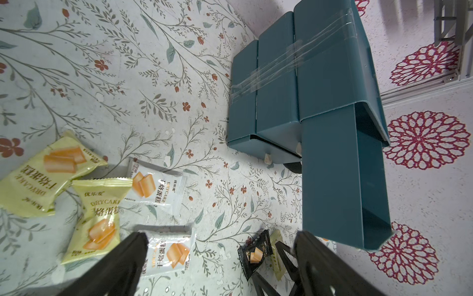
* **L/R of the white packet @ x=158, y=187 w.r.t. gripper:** left
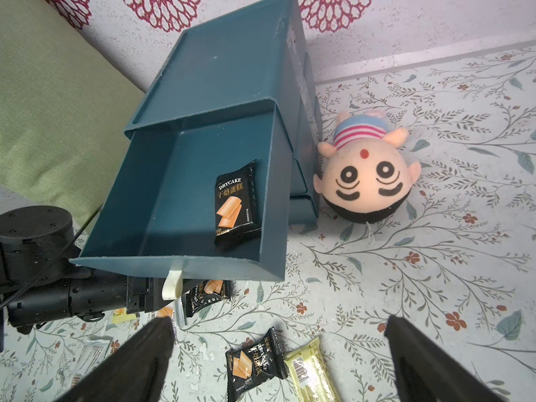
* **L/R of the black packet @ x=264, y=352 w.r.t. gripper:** left
